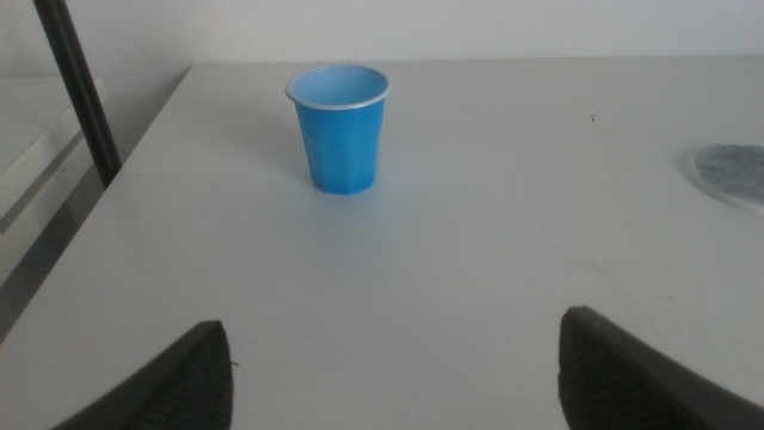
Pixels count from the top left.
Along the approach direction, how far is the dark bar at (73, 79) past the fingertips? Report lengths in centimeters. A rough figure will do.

31

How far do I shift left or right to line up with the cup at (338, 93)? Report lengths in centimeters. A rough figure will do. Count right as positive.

-4

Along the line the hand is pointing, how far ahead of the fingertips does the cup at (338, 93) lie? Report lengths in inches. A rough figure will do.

13

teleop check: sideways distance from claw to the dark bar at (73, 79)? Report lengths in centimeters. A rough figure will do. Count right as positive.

-23

